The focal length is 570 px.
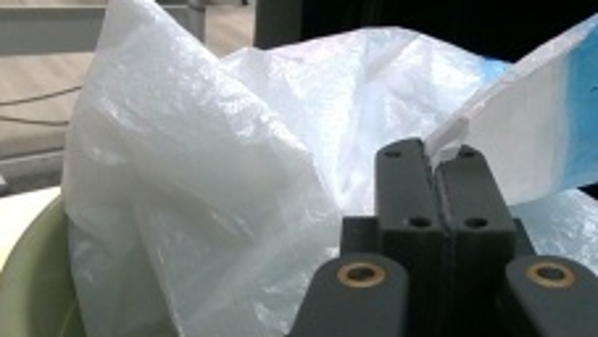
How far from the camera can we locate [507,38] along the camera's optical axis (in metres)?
1.440

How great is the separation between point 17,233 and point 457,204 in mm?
490

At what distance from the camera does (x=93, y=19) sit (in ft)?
6.387

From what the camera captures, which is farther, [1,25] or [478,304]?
[1,25]

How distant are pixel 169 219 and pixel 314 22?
1775 millimetres

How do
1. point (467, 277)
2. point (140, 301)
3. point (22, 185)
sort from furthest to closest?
point (22, 185) > point (140, 301) > point (467, 277)

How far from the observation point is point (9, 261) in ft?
0.557

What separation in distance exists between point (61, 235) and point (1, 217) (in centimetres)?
38.1

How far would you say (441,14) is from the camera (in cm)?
164.2

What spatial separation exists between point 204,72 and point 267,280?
63 mm

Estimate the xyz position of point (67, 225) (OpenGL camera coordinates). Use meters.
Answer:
(-0.072, -0.018, -0.192)

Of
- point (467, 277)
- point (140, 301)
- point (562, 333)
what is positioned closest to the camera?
point (562, 333)

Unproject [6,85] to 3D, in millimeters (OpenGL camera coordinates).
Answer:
(-1043, 295, -2280)

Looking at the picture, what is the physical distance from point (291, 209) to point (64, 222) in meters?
0.079

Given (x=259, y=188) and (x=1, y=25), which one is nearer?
(x=259, y=188)

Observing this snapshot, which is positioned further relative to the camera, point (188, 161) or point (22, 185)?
point (22, 185)

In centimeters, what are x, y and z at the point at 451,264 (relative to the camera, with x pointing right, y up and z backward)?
(2.3, -1.5, -8.4)

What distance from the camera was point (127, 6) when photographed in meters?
0.186

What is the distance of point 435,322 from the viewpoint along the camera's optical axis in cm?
8.6

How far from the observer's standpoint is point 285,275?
155mm

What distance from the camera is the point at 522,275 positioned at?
0.072 metres

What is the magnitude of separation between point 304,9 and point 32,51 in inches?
32.36

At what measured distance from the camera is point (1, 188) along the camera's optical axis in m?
1.641
